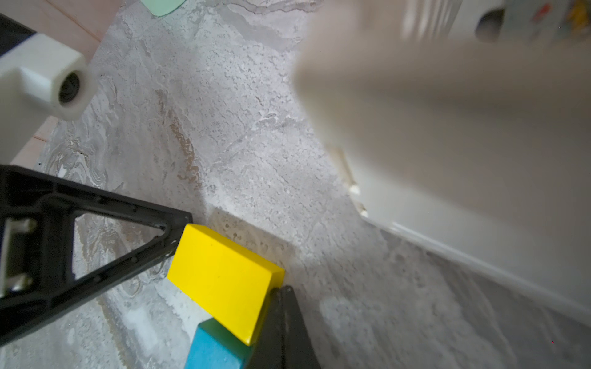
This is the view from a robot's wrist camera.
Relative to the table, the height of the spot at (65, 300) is 0.052 metres.
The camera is 0.101 metres above the table.
